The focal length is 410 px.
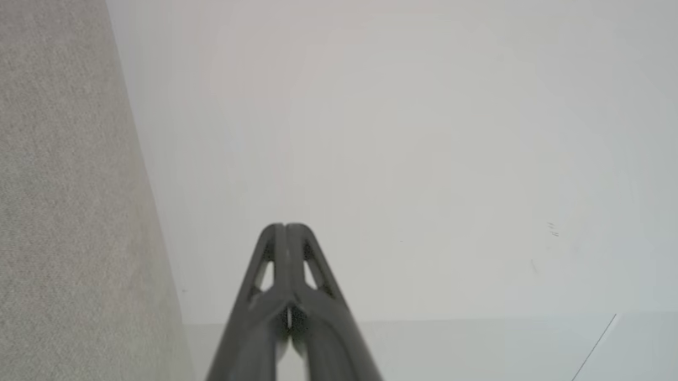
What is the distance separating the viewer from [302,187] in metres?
0.66

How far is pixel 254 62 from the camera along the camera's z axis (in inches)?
21.19

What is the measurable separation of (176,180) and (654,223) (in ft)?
2.51

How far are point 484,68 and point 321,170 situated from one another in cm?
26.4

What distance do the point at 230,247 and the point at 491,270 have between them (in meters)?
0.46

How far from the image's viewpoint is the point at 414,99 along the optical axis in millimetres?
575

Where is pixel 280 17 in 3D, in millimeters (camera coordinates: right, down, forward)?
(-74, -220, 507)

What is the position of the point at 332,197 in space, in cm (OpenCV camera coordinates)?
(-1.1, 1.0, 66.7)

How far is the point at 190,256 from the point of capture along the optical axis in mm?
737

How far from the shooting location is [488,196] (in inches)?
25.93

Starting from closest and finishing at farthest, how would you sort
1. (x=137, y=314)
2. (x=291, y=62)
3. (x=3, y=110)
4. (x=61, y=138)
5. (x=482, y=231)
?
(x=3, y=110) < (x=61, y=138) < (x=137, y=314) < (x=291, y=62) < (x=482, y=231)

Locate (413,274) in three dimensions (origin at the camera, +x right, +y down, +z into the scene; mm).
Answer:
(130, 146, 754)

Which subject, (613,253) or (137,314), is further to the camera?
(613,253)

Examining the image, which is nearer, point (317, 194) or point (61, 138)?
point (61, 138)

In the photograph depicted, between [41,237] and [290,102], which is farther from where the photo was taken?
[290,102]

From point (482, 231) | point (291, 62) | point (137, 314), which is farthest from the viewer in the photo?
point (482, 231)

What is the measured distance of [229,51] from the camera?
52.6 cm

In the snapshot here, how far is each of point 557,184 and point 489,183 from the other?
0.327 feet

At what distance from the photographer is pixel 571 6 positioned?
50.5cm

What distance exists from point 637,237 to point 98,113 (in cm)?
79.9

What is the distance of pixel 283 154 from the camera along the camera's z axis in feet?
2.03

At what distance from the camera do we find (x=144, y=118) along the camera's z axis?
56.9 cm

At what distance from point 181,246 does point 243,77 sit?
0.34 metres
